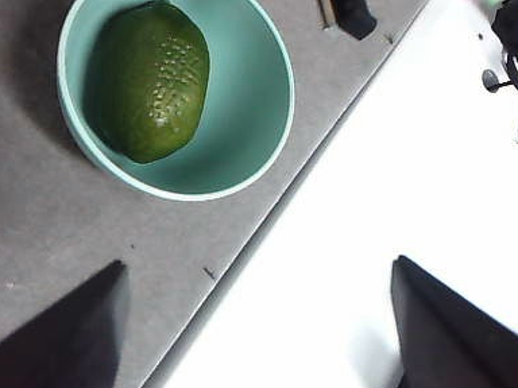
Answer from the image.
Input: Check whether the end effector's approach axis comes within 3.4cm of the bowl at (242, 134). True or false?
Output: False.
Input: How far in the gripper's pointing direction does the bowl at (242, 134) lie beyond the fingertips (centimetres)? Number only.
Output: 19.8
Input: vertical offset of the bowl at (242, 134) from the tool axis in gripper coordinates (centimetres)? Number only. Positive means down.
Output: 4.5
